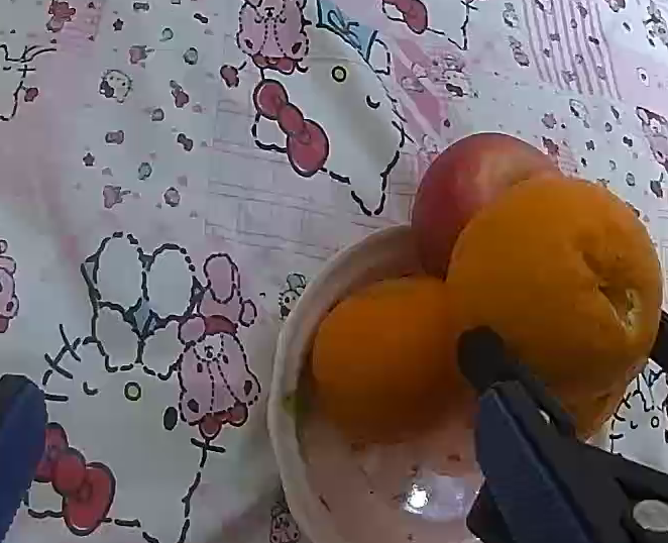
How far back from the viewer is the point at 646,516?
76mm

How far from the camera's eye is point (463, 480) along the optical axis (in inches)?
12.01

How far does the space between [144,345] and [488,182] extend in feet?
0.542

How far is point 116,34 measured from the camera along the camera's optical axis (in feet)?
0.969

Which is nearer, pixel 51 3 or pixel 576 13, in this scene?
pixel 51 3

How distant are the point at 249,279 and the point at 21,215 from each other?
11.0cm

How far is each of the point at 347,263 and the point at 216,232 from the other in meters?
0.064

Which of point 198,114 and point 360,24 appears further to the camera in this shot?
point 360,24

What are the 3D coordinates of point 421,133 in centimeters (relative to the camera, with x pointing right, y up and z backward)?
(5.3, 8.1, -36.4)

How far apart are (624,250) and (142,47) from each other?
0.820ft

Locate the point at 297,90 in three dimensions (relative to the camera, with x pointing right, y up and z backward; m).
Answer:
(-0.019, 0.099, -0.332)

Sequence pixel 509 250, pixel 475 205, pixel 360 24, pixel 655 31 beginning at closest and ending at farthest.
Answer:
pixel 509 250 < pixel 475 205 < pixel 360 24 < pixel 655 31

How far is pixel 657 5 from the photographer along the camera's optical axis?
1.694 feet

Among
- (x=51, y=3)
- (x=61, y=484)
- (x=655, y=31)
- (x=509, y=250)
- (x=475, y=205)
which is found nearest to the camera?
(x=509, y=250)

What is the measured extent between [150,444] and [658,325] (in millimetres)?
204

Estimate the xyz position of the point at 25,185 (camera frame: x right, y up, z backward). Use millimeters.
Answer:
(-139, 38, -255)

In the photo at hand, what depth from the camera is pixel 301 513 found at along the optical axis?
241 millimetres

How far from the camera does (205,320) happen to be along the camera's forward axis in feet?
0.900

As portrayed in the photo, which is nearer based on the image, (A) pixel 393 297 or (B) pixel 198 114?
(A) pixel 393 297

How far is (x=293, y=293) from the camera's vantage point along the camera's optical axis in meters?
0.297

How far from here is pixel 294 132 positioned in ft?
1.062

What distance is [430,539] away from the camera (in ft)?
0.934

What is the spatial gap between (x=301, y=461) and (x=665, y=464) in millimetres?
265
